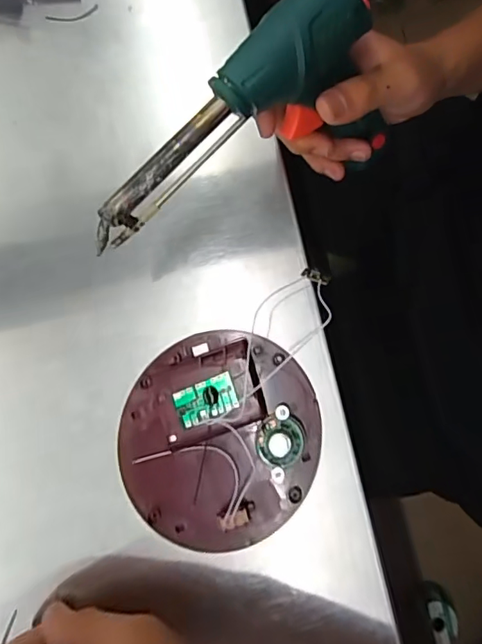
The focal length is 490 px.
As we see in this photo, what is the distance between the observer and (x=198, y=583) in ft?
1.356

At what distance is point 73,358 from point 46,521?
0.093m

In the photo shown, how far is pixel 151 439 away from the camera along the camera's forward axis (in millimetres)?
343

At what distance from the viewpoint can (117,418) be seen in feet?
1.140

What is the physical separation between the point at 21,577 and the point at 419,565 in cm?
94.5

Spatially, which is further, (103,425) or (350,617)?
(350,617)

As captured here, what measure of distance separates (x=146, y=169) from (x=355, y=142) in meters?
0.136

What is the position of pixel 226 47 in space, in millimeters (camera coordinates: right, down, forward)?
(-13, -214, 342)

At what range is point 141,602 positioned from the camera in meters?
0.397

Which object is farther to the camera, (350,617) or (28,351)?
(350,617)

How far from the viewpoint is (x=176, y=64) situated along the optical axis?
1.131 feet

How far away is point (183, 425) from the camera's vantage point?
1.063 ft

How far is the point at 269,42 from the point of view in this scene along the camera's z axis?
214 mm

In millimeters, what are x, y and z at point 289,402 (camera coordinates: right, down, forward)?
(34, 44, 339)

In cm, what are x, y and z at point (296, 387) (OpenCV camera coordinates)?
(3.8, 3.5, 33.9)

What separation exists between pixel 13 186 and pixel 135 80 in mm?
116

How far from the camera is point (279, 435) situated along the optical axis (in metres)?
0.326

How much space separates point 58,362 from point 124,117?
178 millimetres

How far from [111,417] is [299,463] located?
12.1 centimetres

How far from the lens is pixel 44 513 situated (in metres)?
0.357
